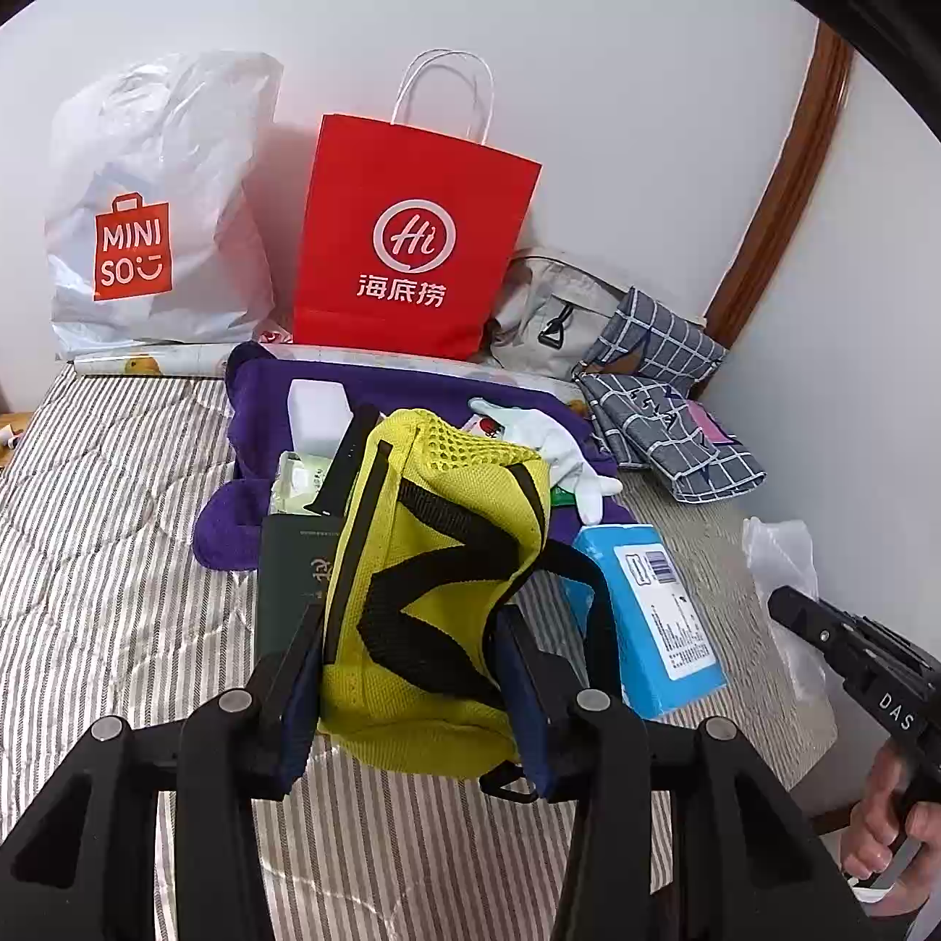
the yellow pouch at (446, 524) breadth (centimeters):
3.9
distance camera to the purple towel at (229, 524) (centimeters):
27.5
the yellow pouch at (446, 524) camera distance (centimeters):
9.6
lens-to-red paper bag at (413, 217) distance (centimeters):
38.2
